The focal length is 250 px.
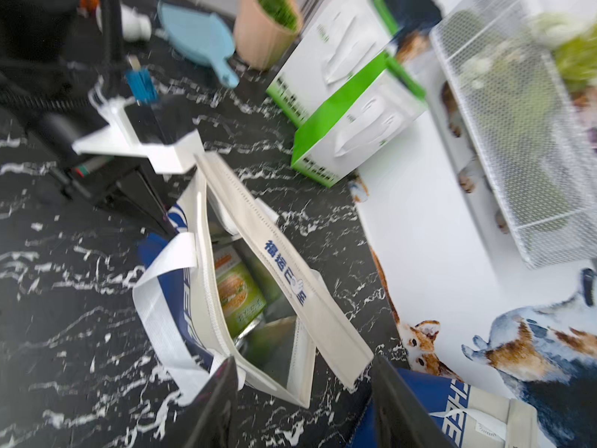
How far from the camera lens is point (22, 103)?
0.613ft

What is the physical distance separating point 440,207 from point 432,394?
34.7 centimetres

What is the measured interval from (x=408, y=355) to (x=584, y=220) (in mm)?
491

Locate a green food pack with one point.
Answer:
(238,295)

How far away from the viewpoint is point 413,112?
0.44 m

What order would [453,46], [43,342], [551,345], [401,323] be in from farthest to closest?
[401,323] → [551,345] → [453,46] → [43,342]

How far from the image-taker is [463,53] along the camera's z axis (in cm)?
37.7

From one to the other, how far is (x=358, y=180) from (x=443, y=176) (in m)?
0.22

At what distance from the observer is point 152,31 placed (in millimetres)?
482

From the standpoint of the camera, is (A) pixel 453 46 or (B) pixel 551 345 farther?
(B) pixel 551 345

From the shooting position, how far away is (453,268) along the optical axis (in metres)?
0.54

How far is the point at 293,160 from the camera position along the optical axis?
574mm

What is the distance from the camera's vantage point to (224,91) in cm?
53.3

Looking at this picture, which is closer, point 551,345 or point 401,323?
point 551,345

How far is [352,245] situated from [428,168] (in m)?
0.24

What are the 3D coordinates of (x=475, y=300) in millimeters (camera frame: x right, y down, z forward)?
(378, 152, 520)

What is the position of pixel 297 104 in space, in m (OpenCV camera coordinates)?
(-0.002, -0.256, 0.579)

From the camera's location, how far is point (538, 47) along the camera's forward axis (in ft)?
1.00
